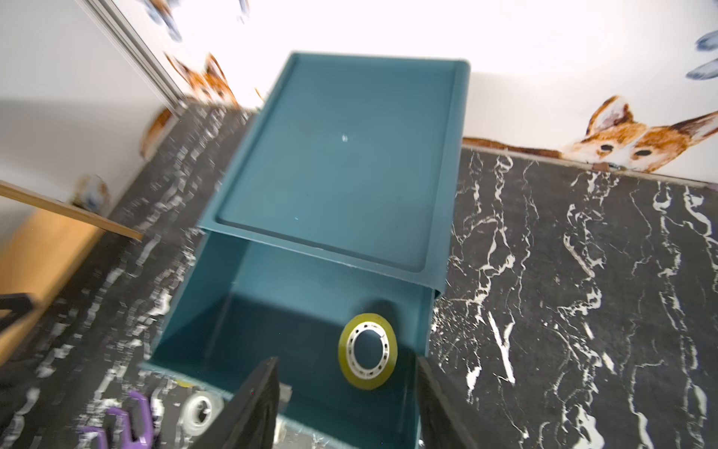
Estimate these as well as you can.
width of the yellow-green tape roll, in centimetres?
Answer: 4.6 centimetres
